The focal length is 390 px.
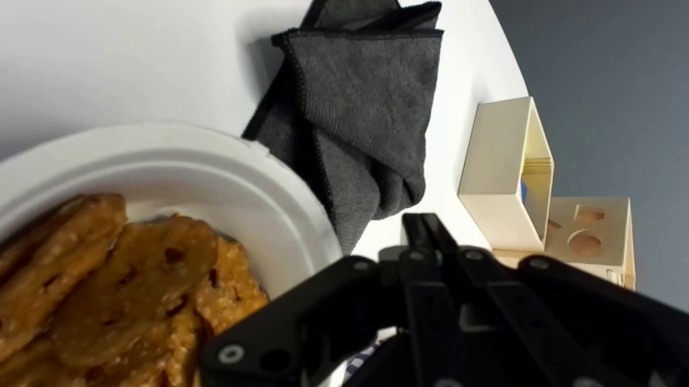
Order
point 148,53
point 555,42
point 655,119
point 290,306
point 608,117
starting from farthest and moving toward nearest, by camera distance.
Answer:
point 555,42
point 608,117
point 655,119
point 148,53
point 290,306

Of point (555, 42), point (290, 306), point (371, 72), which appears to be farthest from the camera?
point (555, 42)

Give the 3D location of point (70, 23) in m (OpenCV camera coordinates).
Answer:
(-0.103, -0.064, 0.147)

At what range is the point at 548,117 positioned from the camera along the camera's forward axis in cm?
148.8

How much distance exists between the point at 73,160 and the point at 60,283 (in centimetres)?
3.8

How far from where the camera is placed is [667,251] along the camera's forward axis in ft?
3.637

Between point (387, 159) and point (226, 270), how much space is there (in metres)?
0.137

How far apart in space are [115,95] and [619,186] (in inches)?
56.78

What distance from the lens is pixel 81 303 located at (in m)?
0.118

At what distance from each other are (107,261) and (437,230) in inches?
4.44

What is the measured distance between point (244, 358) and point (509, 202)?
0.371 meters

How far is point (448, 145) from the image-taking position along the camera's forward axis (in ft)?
1.346

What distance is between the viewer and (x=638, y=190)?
1.197 metres

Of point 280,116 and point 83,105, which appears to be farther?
point 280,116

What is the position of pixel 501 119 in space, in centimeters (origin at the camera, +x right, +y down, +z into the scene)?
(17.5, -8.6, 44.9)

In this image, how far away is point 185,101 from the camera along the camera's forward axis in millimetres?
182

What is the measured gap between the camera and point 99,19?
0.154 metres

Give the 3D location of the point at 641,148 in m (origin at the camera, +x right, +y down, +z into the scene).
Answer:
(0.887, -0.142, 1.195)

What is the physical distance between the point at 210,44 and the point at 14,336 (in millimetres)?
143

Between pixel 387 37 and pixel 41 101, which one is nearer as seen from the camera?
pixel 41 101

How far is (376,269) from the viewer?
0.395 ft

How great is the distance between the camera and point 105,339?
117 mm

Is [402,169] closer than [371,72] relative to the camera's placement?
No
